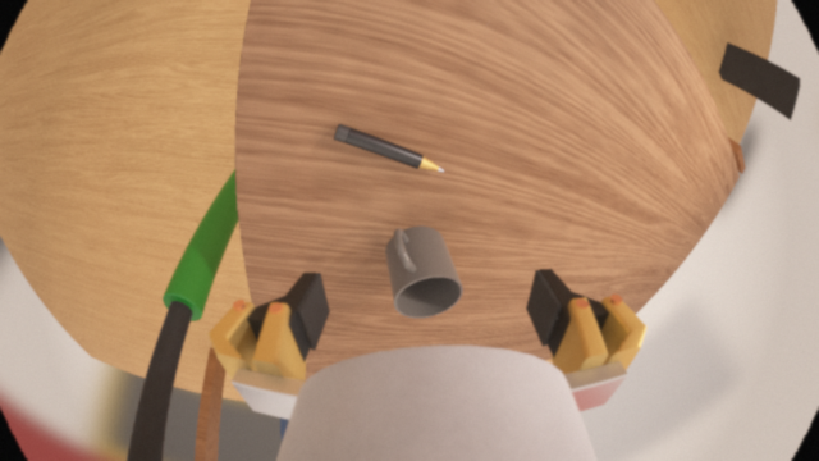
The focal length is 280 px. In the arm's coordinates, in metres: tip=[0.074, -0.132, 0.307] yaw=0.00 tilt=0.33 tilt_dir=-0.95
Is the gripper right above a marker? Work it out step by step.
Marker: pixel (383, 147)
Spot straight below the gripper: (378, 116)
Error right in the image ~ 0.001 m
Error up in the image ~ -0.031 m
Image right, in the arm's axes = (cos(yaw), sin(yaw)) = (cos(0.00), sin(0.00)) = (1.000, 0.000)
Image up, in the arm's axes = (-sin(yaw), cos(yaw)) = (0.000, 1.000)
Move = error right * image right + error up * image up = 0.001 * (1.000, 0.000) + (-0.031) * (0.000, 1.000) = (0.001, -0.031) m
Target = tip + move = (0.074, -0.132) + (0.001, -0.031) = (0.075, -0.163) m
Distance to move = sqrt(0.001**2 + (-0.031)**2) = 0.031 m
Lined up (within 0.02 m)? 0.031 >= 0.02, so no
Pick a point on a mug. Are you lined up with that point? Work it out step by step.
Mug: pixel (425, 265)
Spot straight below the gripper: (378, 116)
Error right in the image ~ 0.034 m
Error up in the image ~ -0.160 m
Image right, in the arm's axes = (cos(yaw), sin(yaw)) = (cos(0.00), sin(0.00)) = (1.000, 0.000)
Image up, in the arm's axes = (-sin(yaw), cos(yaw)) = (0.000, 1.000)
Move = error right * image right + error up * image up = 0.034 * (1.000, 0.000) + (-0.160) * (0.000, 1.000) = (0.034, -0.160) m
Target = tip + move = (0.074, -0.132) + (0.034, -0.160) = (0.108, -0.292) m
Distance to move = sqrt(0.034**2 + (-0.160)**2) = 0.164 m
Lined up (within 0.02 m)? 0.164 >= 0.02, so no
